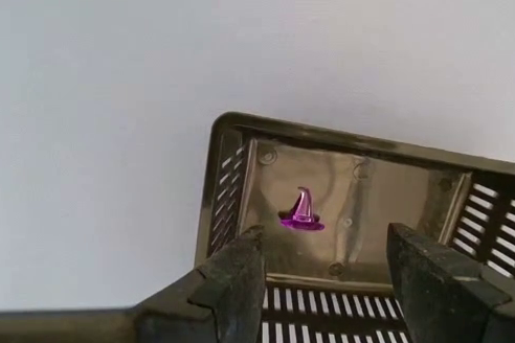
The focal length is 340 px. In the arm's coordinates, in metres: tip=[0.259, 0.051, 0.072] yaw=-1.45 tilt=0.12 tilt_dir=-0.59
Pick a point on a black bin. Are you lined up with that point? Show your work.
Black bin: at (505, 193)
Spot straight below the gripper: (303, 187)
Gap right in the image ≈ 0.099 m
Gap up in the image ≈ 0.001 m
Image right, in the arm's axes = (cos(yaw), sin(yaw)) = (cos(-1.45), sin(-1.45)) = (0.121, -0.993)
Image up, in the arm's axes = (-sin(yaw), cos(yaw)) = (0.993, 0.121)
Move = gap right × image right + gap up × image up = 0.099 × (0.121, -0.993) + 0.001 × (0.993, 0.121) = (0.013, -0.098) m
Target = tip + move = (0.259, 0.051) + (0.013, -0.098) = (0.272, -0.047) m
Length of the move = √(0.013² + (-0.098)²) = 0.099 m
Lined up (within 0.02 m)? 0.099 ≥ 0.02, so no
